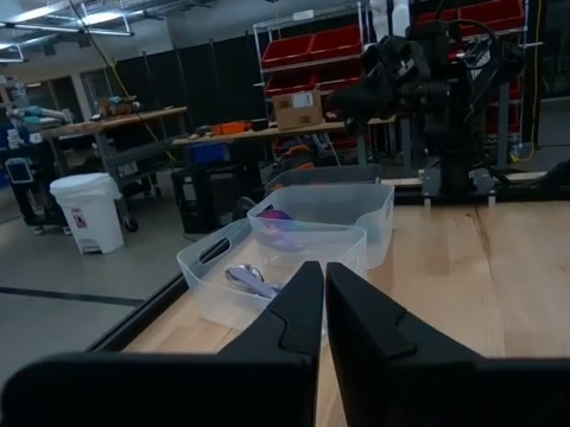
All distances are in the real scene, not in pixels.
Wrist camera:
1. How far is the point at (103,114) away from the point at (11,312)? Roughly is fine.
Approximately 2.1 m
